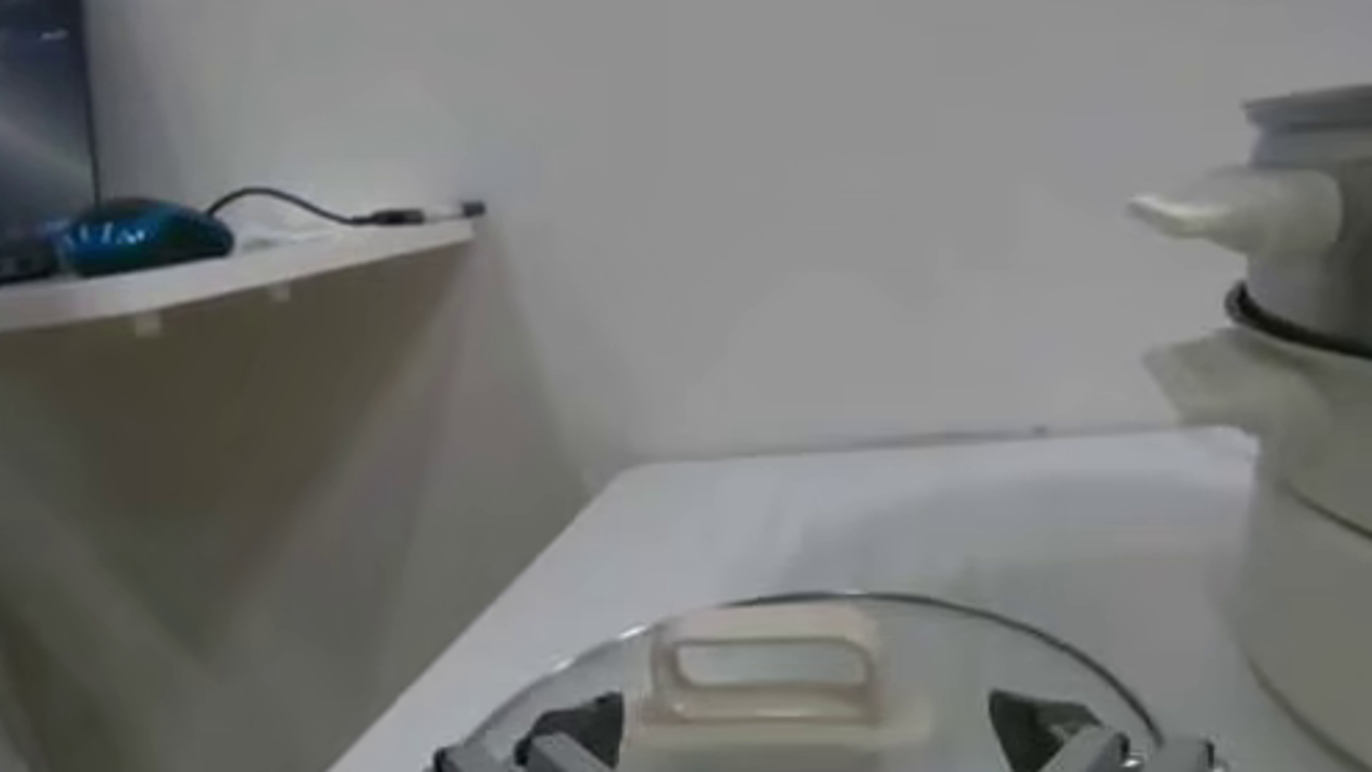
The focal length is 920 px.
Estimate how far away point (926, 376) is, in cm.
68.7
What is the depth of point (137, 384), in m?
0.823
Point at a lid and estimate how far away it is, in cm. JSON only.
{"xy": [823, 690], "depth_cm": 33.0}
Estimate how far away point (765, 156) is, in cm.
65.7
